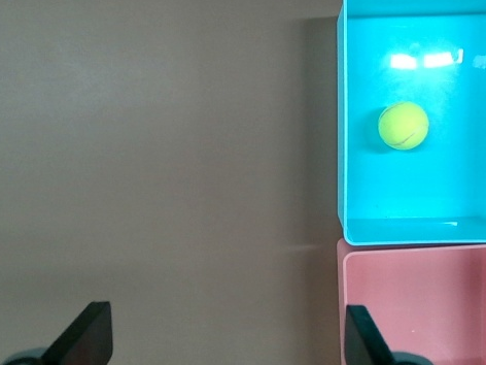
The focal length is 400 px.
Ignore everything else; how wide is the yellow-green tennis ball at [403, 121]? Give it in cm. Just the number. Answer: 6.4
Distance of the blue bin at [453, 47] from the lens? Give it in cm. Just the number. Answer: 57.3
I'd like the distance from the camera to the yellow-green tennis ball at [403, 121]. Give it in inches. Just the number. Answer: 20.4
